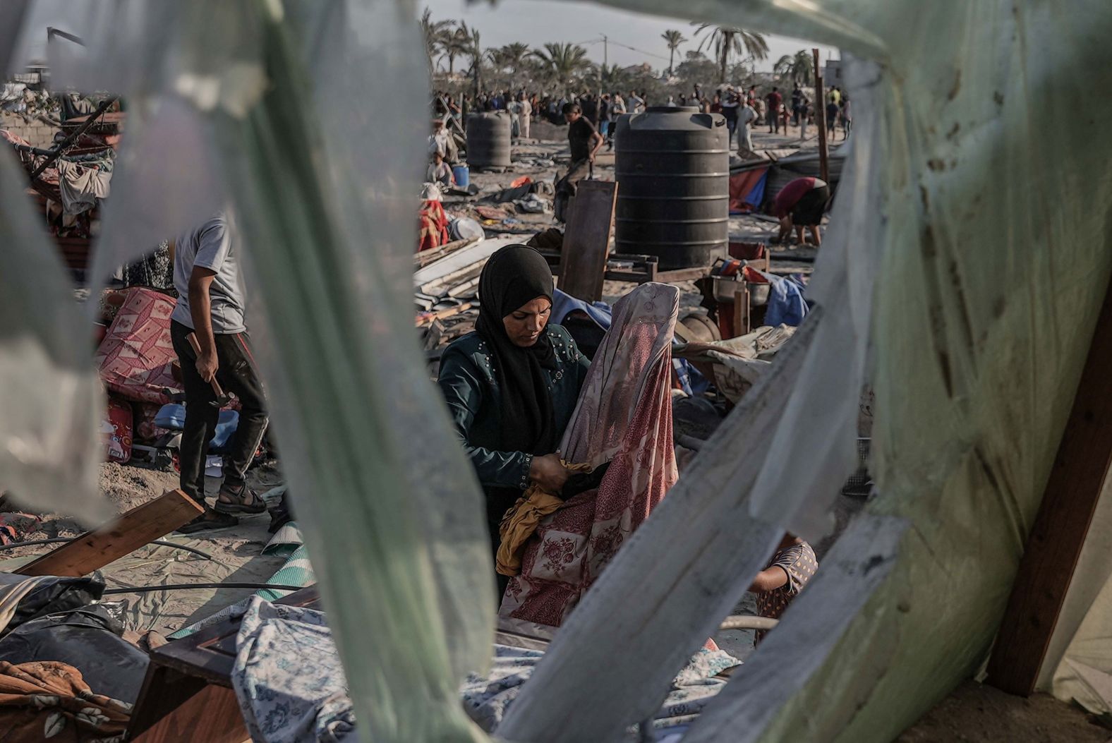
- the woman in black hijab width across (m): 0.4
